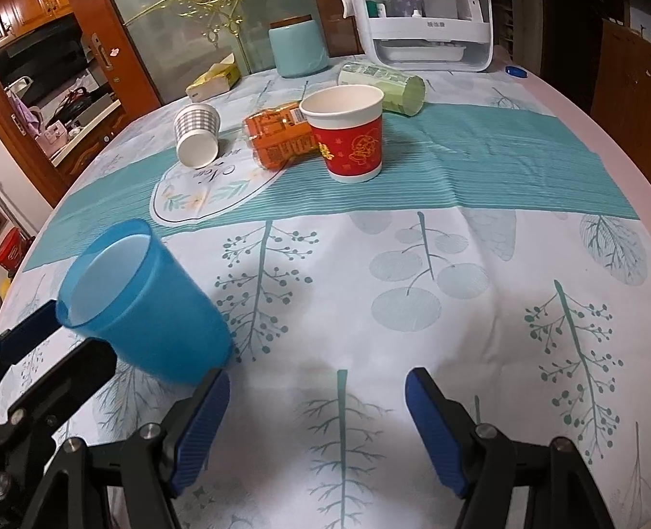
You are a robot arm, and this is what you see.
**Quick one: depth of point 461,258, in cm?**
Approximately 19.2 centimeters

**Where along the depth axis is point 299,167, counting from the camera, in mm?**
Approximately 295 millimeters

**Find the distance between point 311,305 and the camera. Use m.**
Approximately 0.192 meters

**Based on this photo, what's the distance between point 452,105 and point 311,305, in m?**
Approximately 0.346 meters

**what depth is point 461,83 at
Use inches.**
Approximately 15.7 inches

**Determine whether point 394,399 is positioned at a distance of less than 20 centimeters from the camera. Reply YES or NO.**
YES

